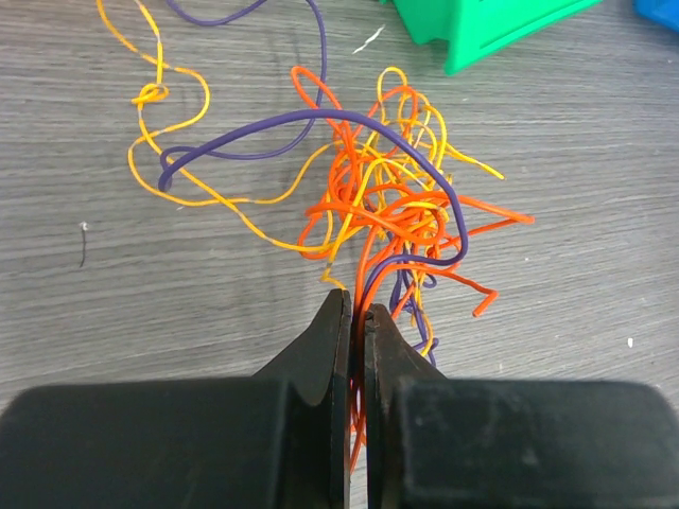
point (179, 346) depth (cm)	19
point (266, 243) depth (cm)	21
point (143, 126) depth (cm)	20
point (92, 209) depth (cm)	19
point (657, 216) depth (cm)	29
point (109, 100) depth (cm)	19
